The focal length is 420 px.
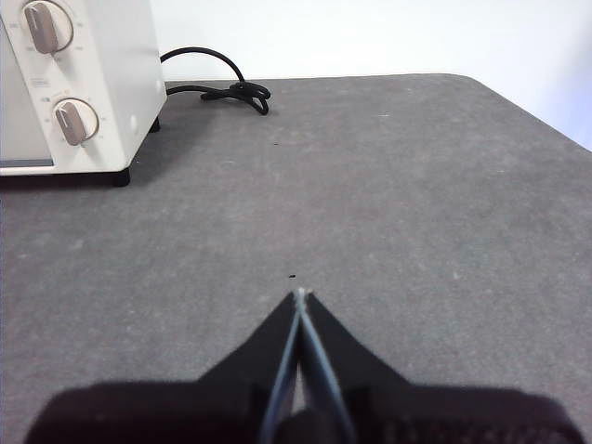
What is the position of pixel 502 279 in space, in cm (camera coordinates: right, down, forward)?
(15.7, 4.3, 31.7)

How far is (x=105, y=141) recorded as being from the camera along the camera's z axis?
0.382 m

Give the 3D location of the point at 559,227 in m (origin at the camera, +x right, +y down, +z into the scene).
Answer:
(0.237, 0.005, 0.374)

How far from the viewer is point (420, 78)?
76.4 cm

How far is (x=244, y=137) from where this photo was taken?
542 mm

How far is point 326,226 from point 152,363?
0.184 m

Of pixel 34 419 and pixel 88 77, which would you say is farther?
pixel 88 77

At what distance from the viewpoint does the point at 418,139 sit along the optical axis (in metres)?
0.534

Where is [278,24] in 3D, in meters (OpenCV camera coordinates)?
(-0.030, -0.334, 0.710)

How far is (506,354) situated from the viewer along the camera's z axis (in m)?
0.260

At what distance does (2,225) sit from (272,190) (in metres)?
0.241

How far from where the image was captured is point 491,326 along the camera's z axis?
0.914 feet

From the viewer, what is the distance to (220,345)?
266 mm

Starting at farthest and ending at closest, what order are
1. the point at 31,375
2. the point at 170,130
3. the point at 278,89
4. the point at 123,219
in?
the point at 278,89 > the point at 170,130 > the point at 123,219 > the point at 31,375

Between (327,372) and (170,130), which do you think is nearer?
(327,372)

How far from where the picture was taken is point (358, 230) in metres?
0.368

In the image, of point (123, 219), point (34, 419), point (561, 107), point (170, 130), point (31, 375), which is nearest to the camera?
point (34, 419)

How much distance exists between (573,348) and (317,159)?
31.1 cm

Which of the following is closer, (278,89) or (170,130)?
(170,130)

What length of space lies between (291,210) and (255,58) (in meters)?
0.448

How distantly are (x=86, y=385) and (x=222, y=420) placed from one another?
0.229 meters

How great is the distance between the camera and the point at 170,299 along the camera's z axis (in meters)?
0.299

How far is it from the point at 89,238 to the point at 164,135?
0.224m
